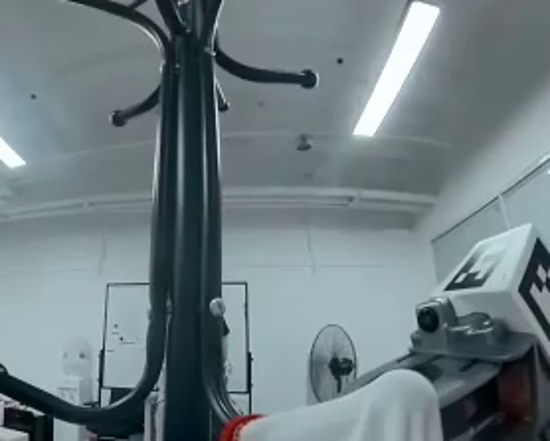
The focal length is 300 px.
I'm checking: the surface at (99, 358) further than 4 ft from the camera? Format: JSON -> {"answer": true}
From the camera, how far is the surface at (90, 184)? In feet, please. Format: JSON -> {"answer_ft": 11.1}
Estimate how far from the lens the surface at (343, 107) is. In feet, please. Format: JSON -> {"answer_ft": 11.9}
How far away from the viewer does the surface at (173, 254) sit? In feet, please. Format: JSON -> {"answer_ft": 0.6}
